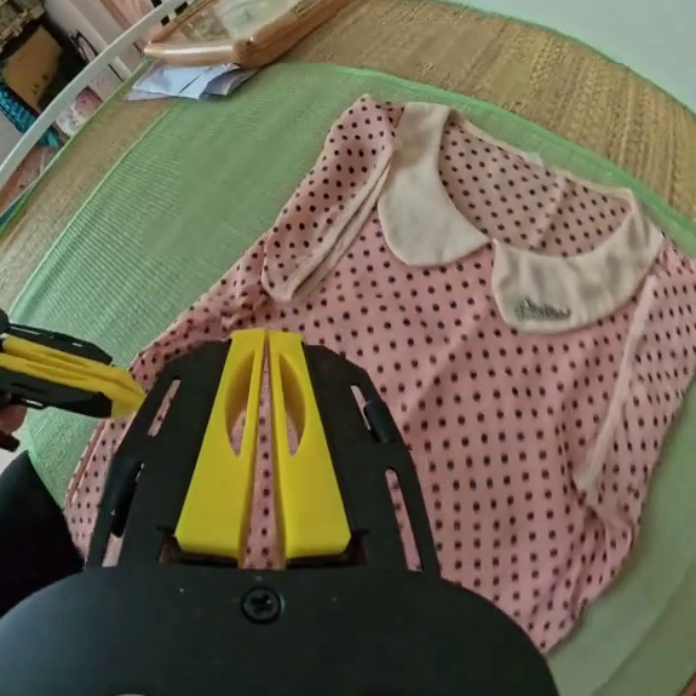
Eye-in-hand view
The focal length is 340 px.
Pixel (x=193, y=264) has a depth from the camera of 35 cm.
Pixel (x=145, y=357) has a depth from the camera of 29 cm.
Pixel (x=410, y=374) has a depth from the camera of 26 cm.
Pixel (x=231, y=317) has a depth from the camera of 30 cm.
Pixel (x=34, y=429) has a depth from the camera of 30 cm.
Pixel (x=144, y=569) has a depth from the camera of 4 cm.
